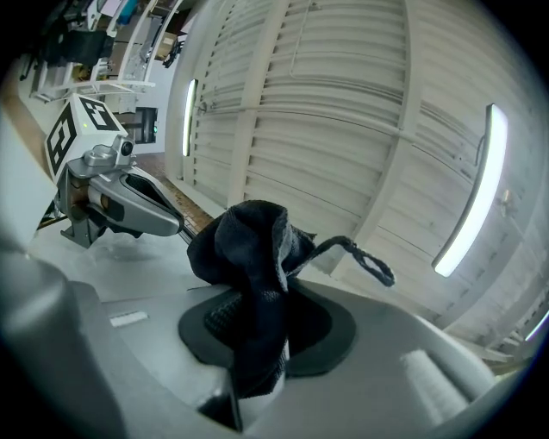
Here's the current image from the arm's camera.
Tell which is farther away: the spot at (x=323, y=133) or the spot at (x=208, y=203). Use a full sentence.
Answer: Seen from the camera, of the spot at (x=323, y=133) and the spot at (x=208, y=203) the further one is the spot at (x=208, y=203).
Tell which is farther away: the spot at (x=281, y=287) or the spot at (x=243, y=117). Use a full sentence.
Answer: Seen from the camera, of the spot at (x=281, y=287) and the spot at (x=243, y=117) the further one is the spot at (x=243, y=117).
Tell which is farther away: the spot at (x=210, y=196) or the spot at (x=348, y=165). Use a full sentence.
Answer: Seen from the camera, of the spot at (x=210, y=196) and the spot at (x=348, y=165) the further one is the spot at (x=210, y=196).
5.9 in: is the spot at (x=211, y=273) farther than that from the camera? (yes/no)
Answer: No.
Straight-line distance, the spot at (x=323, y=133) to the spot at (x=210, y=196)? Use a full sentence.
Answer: The spot at (x=210, y=196) lies at a distance from the spot at (x=323, y=133) of about 75.6 in.
